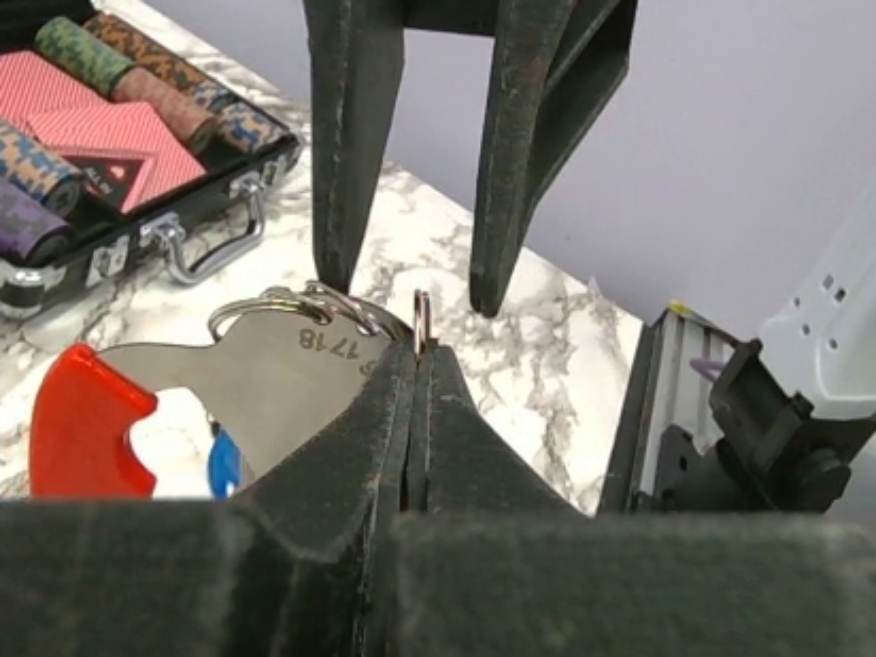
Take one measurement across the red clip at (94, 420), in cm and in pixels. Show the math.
True span ≈ 2.1 cm
Edges: (31, 419), (140, 422)
Apparent span = sqrt((140 - 31)^2 + (422 - 419)^2) = 109 px
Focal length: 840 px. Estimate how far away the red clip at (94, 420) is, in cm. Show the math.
Depth = focal length * true span / apparent span = 840 * 2.1 / 109 = 16.2 cm
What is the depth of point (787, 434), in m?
0.462
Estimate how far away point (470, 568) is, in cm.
3.2
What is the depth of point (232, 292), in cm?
53.2
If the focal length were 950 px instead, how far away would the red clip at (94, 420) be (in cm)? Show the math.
Depth = focal length * true span / apparent span = 950 * 2.1 / 109 = 18.3 cm
